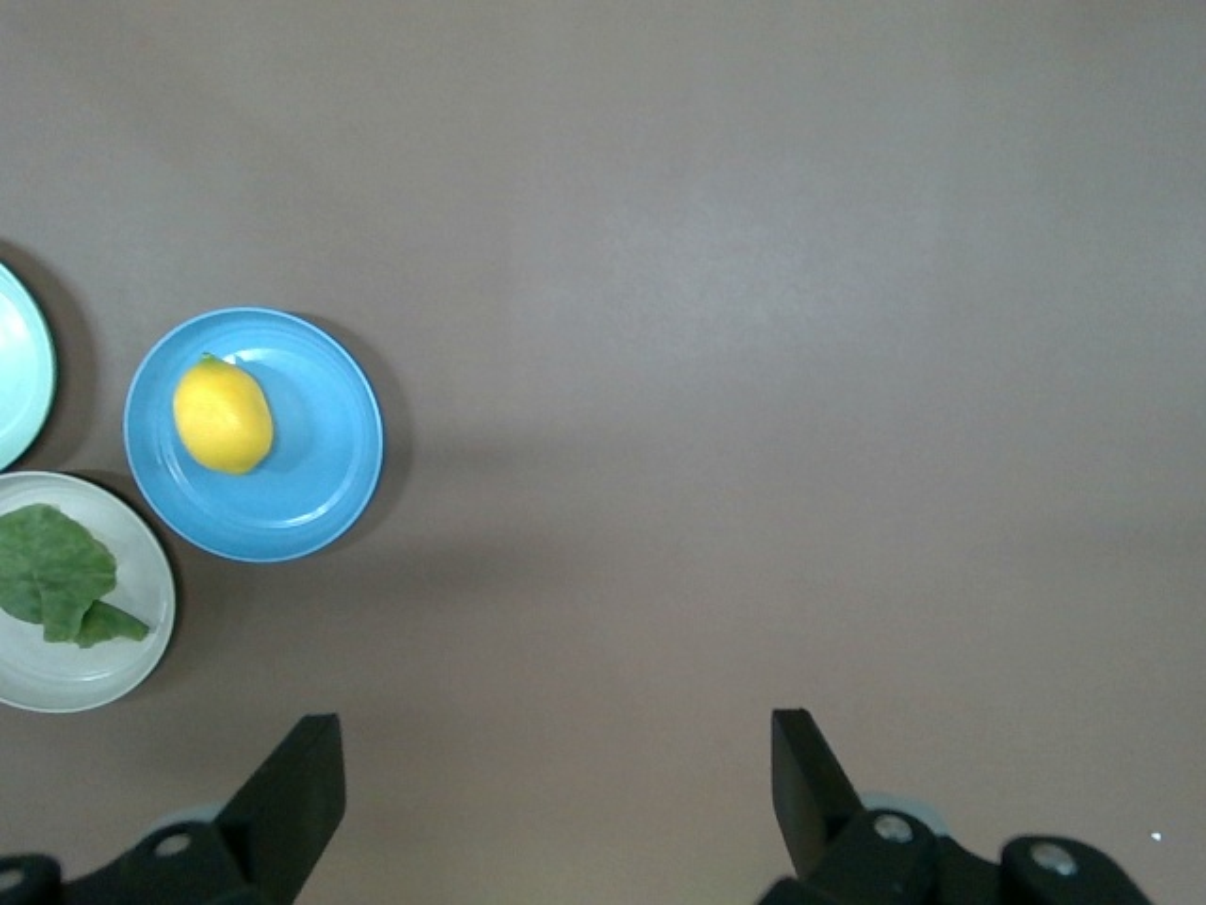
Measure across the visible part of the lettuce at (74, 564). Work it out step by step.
Actual size ≈ 9.7 cm
Opposite edges: (74, 521), (74, 641)
Size in pixels = 641 - 521 = 120 px
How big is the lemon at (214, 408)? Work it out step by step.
Actual size ≈ 7.8 cm
Opposite edges: (185, 375), (261, 459)
Size in pixels = √((261 - 185)² + (459 - 375)²) = 113 px
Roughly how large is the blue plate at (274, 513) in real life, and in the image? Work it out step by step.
Actual size ≈ 19.7 cm
Opposite edges: (125, 434), (383, 434)
Size in pixels = 383 - 125 = 258 px
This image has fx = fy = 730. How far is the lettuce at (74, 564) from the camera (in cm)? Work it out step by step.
Depth = focal length · actual size / size in pixels = 730 · 9.7 / 120 = 59.0 cm
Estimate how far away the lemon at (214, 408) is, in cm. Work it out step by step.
Depth = focal length · actual size / size in pixels = 730 · 7.8 / 113 = 50.4 cm
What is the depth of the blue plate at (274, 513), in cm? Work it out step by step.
Depth = focal length · actual size / size in pixels = 730 · 19.7 / 258 = 55.7 cm
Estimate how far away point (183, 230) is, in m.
0.560
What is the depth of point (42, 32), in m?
0.539
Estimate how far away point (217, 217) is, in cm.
55.9
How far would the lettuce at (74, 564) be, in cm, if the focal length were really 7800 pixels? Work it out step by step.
Depth = focal length · actual size / size in pixels = 7800 · 9.7 / 120 = 630.5 cm
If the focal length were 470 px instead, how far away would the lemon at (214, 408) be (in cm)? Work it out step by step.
Depth = focal length · actual size / size in pixels = 470 · 7.8 / 113 = 32.4 cm
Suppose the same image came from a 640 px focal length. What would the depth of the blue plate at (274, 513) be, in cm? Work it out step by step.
Depth = focal length · actual size / size in pixels = 640 · 19.7 / 258 = 48.9 cm
